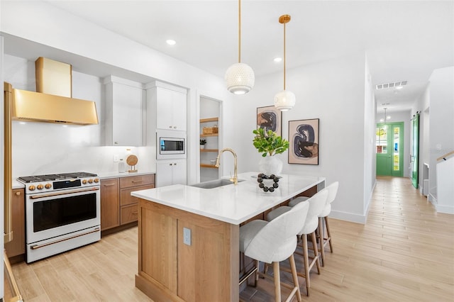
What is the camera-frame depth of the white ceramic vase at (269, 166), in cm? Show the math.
Opposite edges: (259, 165), (283, 165)
True span across the line of sight ≈ 24.2 cm
Span in the image = 283 - 259 = 24 px
Focal length ≈ 220 px
Depth = focal length · true span / span in the image = 220 · 24.2 / 24 = 221.8 cm
